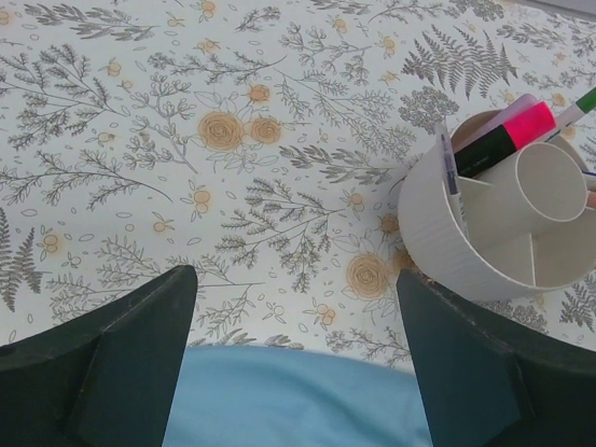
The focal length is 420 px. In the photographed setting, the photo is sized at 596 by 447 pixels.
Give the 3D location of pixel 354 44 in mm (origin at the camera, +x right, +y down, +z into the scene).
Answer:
(60, -190, 448)

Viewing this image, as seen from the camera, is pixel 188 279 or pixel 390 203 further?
pixel 390 203

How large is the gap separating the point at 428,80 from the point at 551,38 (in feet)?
0.704

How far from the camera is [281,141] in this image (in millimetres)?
389

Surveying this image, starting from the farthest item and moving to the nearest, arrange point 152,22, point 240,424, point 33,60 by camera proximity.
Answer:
point 152,22 > point 33,60 > point 240,424

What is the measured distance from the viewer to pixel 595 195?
33.1 cm

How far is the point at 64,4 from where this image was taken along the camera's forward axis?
37.7 centimetres

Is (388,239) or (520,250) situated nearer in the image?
(520,250)

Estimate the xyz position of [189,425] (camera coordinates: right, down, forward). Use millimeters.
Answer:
(-74, 137, 285)

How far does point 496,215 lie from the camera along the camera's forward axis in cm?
31.6

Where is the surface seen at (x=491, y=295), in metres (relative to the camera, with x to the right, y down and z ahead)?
(0.153, 0.057, 0.330)

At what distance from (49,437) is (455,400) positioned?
0.269ft

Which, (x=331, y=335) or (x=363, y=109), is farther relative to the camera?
(x=363, y=109)

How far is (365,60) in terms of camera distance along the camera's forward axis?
0.445m

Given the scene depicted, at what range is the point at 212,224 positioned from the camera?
349mm

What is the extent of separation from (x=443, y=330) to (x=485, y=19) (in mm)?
531

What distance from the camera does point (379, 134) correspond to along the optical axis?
42.0 centimetres

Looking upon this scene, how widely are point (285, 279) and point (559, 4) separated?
0.564m

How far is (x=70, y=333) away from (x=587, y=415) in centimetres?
8.9

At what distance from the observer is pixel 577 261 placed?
328mm

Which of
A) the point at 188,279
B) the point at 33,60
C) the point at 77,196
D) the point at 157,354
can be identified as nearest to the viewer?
the point at 157,354

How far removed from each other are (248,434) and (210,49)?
1.100 ft

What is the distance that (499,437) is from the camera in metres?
0.075
